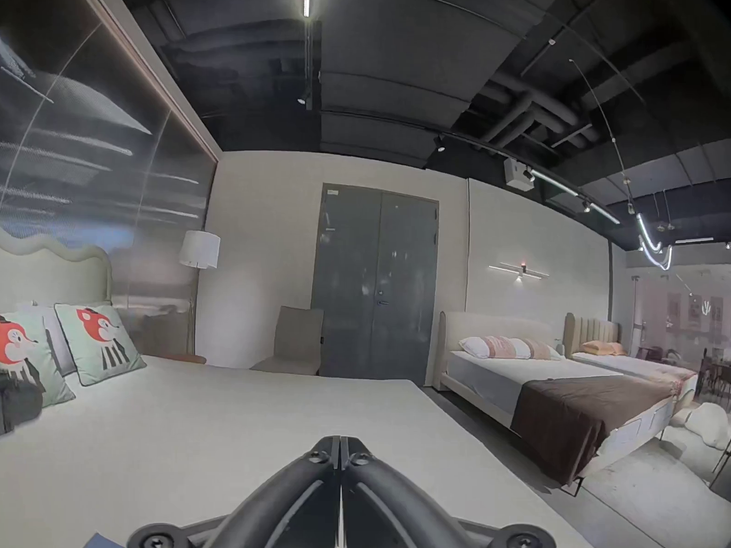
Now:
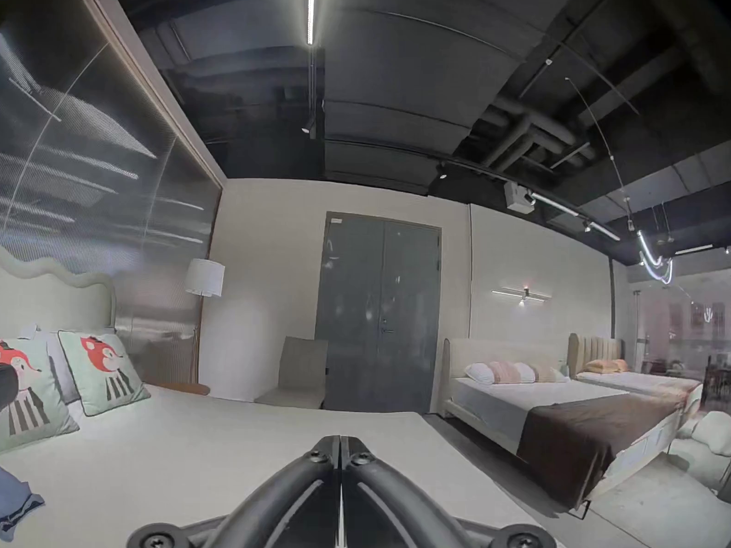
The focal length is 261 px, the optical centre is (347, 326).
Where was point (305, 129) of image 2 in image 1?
[301, 100]
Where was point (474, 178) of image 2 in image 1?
[473, 153]
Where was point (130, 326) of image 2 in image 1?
[126, 304]
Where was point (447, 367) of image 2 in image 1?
[442, 340]
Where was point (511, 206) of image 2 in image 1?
[510, 183]
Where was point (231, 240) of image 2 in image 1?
[226, 213]
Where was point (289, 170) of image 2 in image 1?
[285, 143]
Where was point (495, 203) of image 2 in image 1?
[494, 179]
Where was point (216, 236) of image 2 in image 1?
[212, 210]
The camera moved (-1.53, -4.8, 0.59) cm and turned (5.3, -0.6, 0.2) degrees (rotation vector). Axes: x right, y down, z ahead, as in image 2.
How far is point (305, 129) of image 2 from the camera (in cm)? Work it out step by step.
In image 1: (301, 100)
Lens distortion: too large to triangulate
Depth by eye ≈ 173.4 cm
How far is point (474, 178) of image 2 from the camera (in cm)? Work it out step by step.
In image 1: (473, 153)
Lens distortion: too large to triangulate
Depth by eye ≈ 314.5 cm
